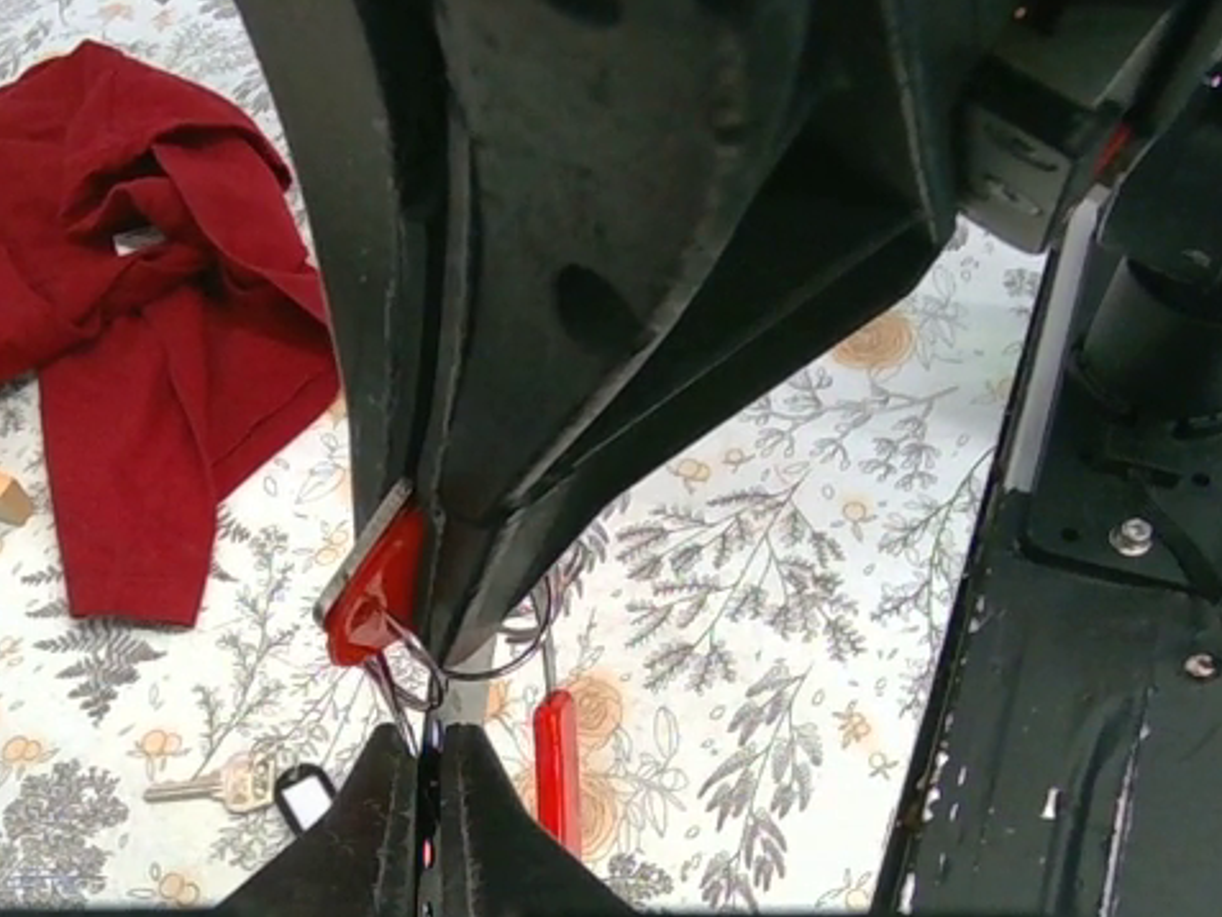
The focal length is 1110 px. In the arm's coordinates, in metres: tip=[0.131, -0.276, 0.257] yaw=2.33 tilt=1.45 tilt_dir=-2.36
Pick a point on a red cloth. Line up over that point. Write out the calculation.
Red cloth: at (172, 334)
Going straight down, the gripper lands at: (437, 734)
Gap right in the image ≈ -0.173 m
Gap up in the image ≈ 0.334 m
Image right, in the arm's axes = (cos(yaw), sin(yaw)) = (cos(2.33), sin(2.33)) = (-0.688, 0.725)
Image up, in the arm's axes = (-sin(yaw), cos(yaw)) = (-0.725, -0.688)
Move = gap right × image right + gap up × image up = -0.173 × (-0.688, 0.725) + 0.334 × (-0.725, -0.688) = (-0.123, -0.355) m
New position = tip + move = (0.131, -0.276) + (-0.123, -0.355) = (0.008, -0.631) m
Length of the move = √((-0.123)² + (-0.355)²) = 0.376 m
Lined up to begin with (within 0.02 m)? 0.376 ≥ 0.02, so no
